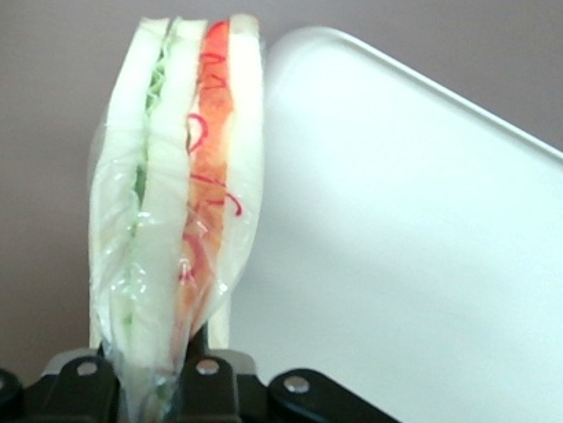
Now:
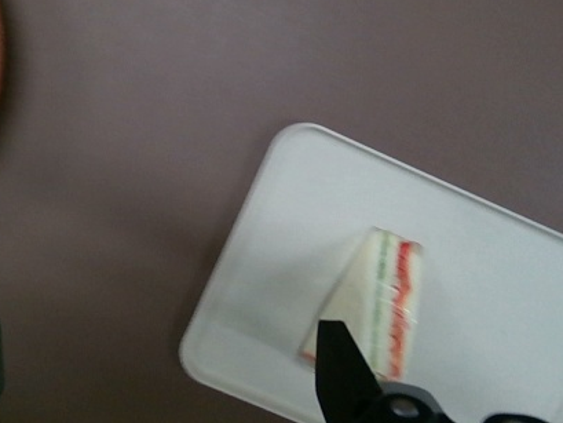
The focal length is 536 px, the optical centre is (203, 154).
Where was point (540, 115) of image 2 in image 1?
out of view
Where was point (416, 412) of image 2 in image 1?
on the gripper
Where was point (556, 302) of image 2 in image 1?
out of view
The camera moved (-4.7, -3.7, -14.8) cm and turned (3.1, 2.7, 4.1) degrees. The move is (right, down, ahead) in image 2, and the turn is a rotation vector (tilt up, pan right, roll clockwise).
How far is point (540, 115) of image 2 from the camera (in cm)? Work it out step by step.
Match in image 1: out of view, so can't triangulate
Depth ≈ 48.2 cm
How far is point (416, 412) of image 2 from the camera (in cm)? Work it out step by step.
Match in image 1: it moves with the camera, so can't triangulate
Depth ≈ 10.1 cm
